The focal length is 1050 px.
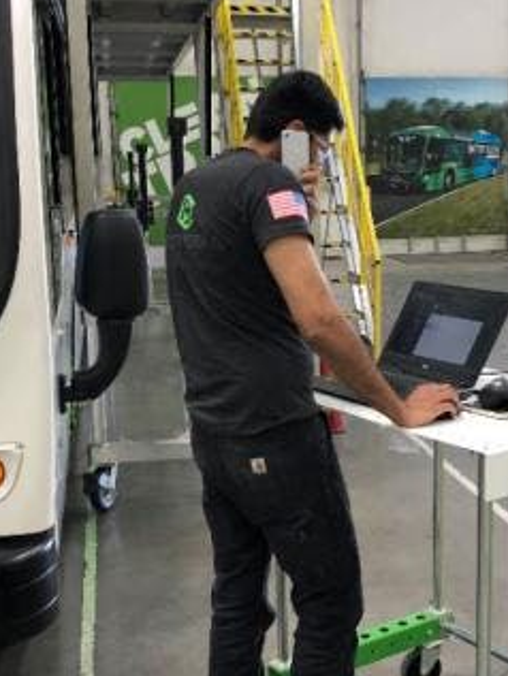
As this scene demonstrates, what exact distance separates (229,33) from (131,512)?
4.09 metres

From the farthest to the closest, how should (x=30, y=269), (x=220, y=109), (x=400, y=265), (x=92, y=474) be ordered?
1. (x=400, y=265)
2. (x=220, y=109)
3. (x=92, y=474)
4. (x=30, y=269)

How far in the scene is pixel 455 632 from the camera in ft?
11.3

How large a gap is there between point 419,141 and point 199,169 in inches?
603

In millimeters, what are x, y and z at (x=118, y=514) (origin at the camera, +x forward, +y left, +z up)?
(5386, 690, -907)

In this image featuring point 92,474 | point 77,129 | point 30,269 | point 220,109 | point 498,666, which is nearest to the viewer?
point 30,269

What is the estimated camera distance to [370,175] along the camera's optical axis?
17.5m

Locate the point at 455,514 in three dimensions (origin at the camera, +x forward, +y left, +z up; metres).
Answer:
(5.27, -1.03, -0.91)

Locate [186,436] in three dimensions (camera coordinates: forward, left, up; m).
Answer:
(6.86, 0.43, -0.64)

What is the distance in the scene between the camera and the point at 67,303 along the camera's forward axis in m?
4.65

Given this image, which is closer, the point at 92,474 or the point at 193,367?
the point at 193,367

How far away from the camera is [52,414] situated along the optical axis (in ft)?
9.70

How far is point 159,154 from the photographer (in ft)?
50.8

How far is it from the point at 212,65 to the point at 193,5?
0.74 metres

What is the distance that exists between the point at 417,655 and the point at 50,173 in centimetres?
203

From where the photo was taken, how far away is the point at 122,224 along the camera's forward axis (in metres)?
3.07

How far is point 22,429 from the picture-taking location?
2893 mm

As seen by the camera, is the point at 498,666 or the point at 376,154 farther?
the point at 376,154

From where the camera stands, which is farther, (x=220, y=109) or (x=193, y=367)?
(x=220, y=109)

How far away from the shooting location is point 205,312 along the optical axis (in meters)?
2.55

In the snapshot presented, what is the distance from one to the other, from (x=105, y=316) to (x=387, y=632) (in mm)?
1374

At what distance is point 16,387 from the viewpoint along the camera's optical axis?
2881mm

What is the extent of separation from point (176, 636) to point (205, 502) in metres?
1.33
